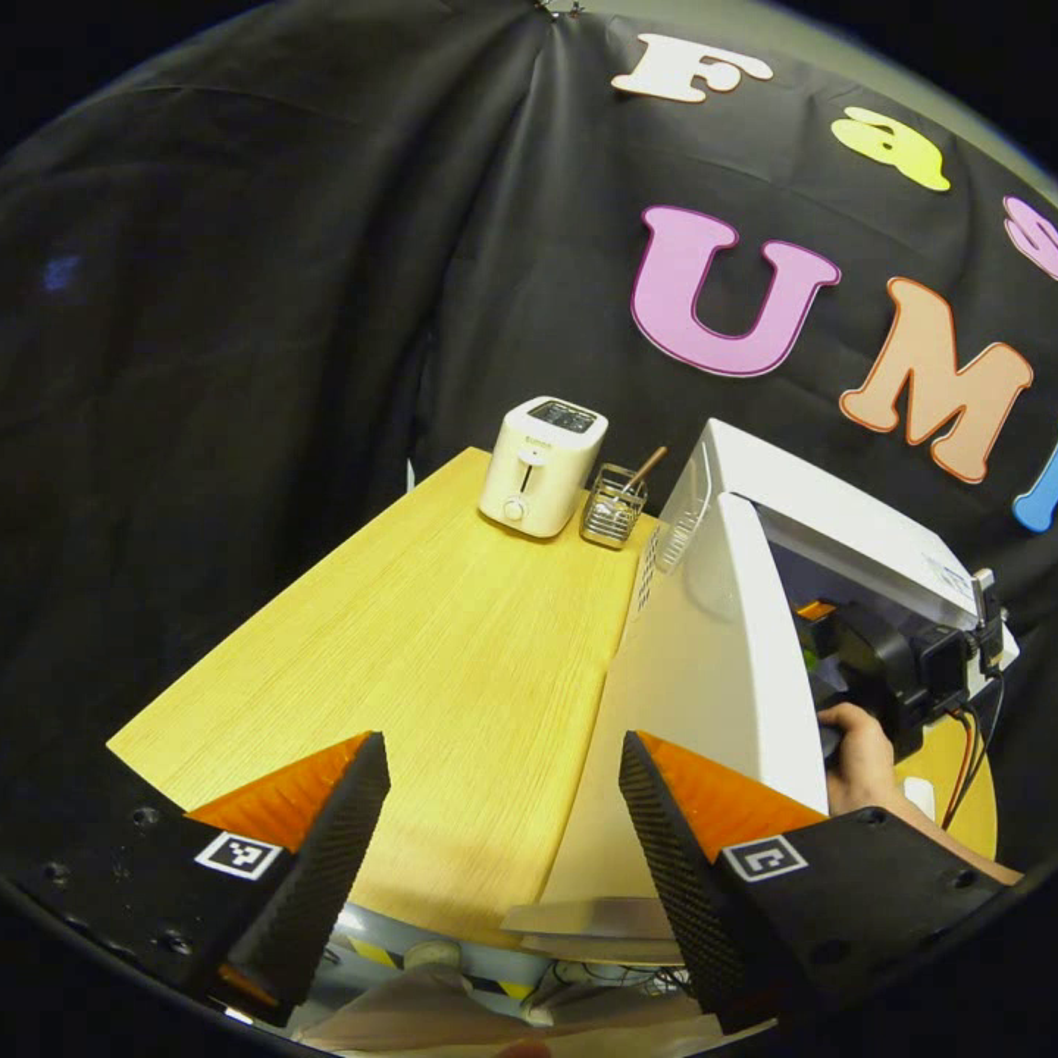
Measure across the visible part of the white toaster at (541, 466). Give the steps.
Real size ≈ 12.3 cm
Edge pixels: (495, 449), (584, 483)
Apparent size = √((584 − 495)² + (483 − 449)²) = 95 px
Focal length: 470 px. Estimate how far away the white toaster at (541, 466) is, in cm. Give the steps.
Depth = focal length × real size ÷ apparent size = 470 × 12.3 ÷ 95 = 60.9 cm
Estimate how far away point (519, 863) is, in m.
0.256
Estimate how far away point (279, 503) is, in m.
0.595
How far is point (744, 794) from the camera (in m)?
0.094
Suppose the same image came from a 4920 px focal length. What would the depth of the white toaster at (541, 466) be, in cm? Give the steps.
Depth = focal length × real size ÷ apparent size = 4920 × 12.3 ÷ 95 = 637.0 cm
